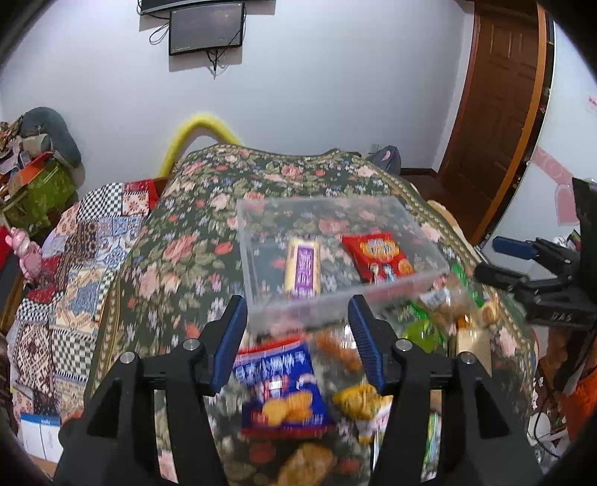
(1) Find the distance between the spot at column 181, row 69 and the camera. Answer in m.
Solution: Looks like 0.85 metres.
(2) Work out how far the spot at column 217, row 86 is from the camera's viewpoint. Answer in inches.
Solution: Somewhere near 39 inches.
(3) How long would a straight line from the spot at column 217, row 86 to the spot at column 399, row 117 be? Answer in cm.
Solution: I'd say 134 centimetres.
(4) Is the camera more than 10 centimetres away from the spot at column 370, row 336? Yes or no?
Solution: no
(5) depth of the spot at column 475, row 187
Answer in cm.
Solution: Approximately 152 centimetres.
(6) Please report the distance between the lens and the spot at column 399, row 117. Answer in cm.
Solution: 149 centimetres or so.
